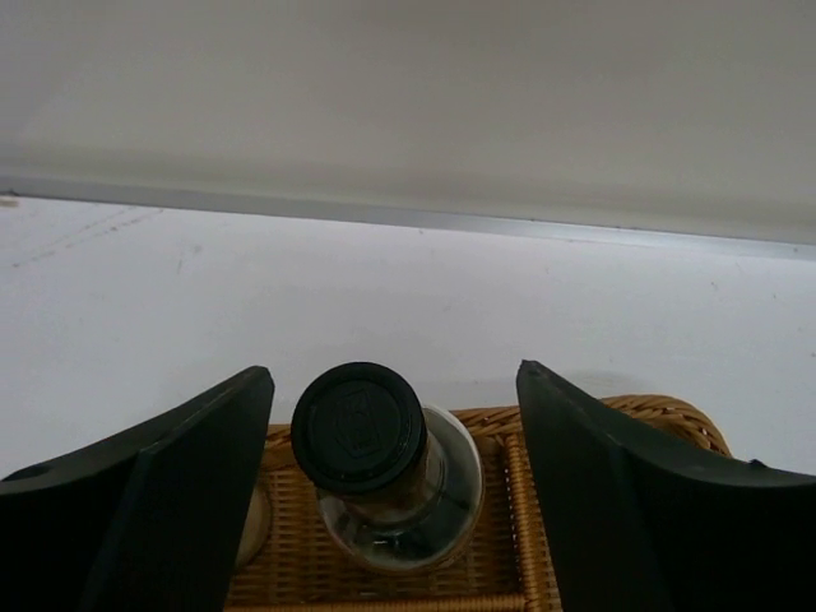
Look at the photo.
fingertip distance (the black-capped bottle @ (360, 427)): 3.7 centimetres
